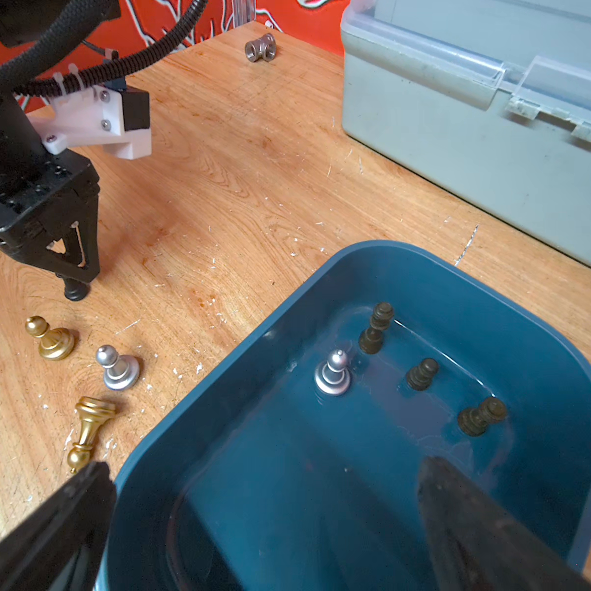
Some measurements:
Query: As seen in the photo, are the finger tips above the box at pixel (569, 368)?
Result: no
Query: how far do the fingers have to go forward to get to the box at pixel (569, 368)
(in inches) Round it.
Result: 3 inches
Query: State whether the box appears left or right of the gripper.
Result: right
